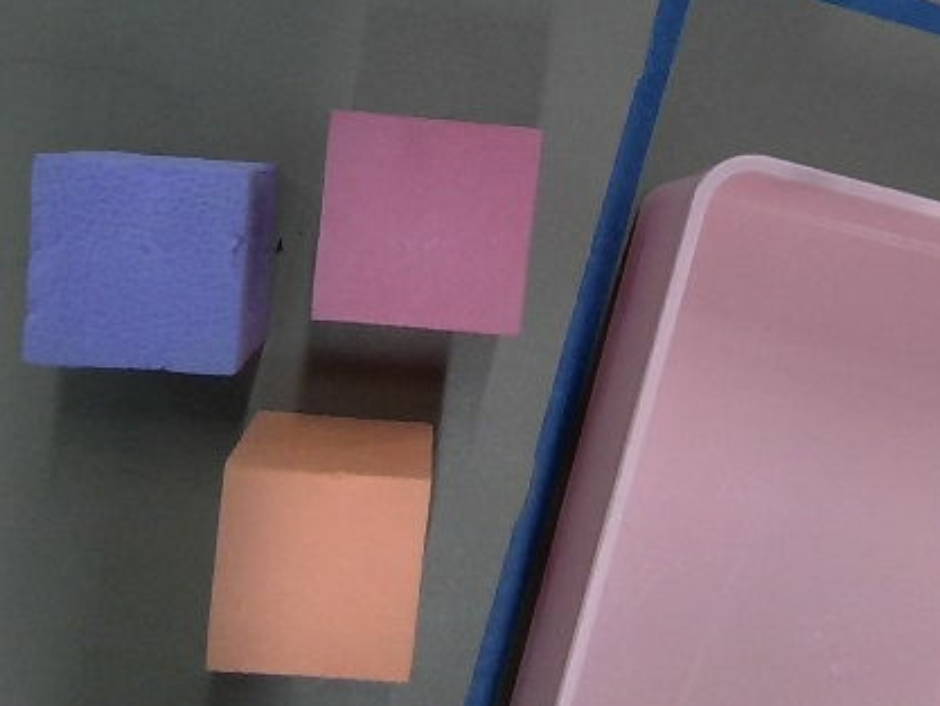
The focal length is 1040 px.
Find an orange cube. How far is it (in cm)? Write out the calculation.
Pixel: (327, 492)
Opposite edges: (310, 674), (331, 418)
Size in the image = √((331 − 310)² + (674 − 418)²) = 257 px
Physical size ≈ 7.8 cm
Depth = focal length × physical size ÷ size in the image = 1040 × 7.8 ÷ 257 = 31.6 cm
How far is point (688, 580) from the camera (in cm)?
36.7
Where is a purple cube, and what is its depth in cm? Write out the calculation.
Pixel: (152, 249)
Opposite edges: (144, 368), (156, 156)
Size in the image = √((156 − 144)² + (368 − 156)²) = 212 px
Physical size ≈ 5.9 cm
Depth = focal length × physical size ÷ size in the image = 1040 × 5.9 ÷ 212 = 28.9 cm
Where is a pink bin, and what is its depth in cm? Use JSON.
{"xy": [893, 513], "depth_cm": 37.1}
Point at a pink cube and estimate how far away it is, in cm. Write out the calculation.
Pixel: (427, 215)
Opposite edges: (322, 214), (531, 233)
Size in the image = √((531 − 322)² + (233 − 214)²) = 210 px
Physical size ≈ 5.9 cm
Depth = focal length × physical size ÷ size in the image = 1040 × 5.9 ÷ 210 = 29.2 cm
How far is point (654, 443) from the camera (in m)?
0.362
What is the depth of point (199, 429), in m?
0.353
